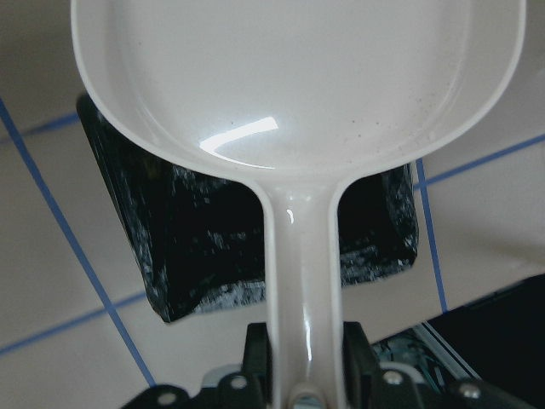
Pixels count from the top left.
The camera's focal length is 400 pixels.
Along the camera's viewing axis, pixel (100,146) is 37.7 cm out.
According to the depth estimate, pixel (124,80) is 21.2 cm from the camera.
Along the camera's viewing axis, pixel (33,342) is 49.6 cm out.
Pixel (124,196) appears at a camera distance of 39.2 cm.
